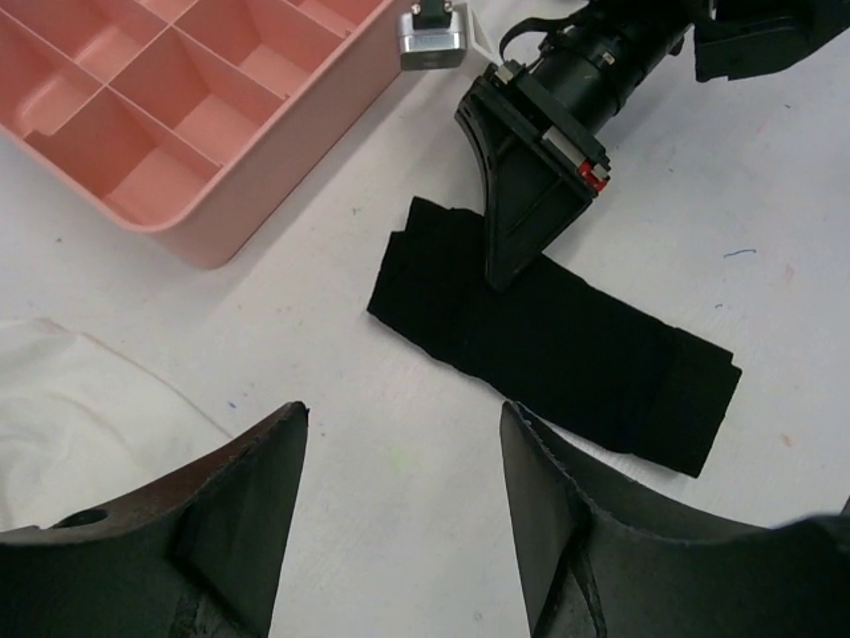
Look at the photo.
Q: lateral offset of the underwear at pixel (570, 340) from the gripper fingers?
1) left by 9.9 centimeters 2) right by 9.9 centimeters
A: 2
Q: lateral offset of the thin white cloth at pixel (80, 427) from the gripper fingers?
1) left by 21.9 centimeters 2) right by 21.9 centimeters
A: 1
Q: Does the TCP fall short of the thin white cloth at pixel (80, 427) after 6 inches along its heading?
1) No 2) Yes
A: 1
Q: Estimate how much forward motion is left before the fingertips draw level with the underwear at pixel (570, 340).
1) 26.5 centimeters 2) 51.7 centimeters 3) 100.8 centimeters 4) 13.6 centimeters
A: 4
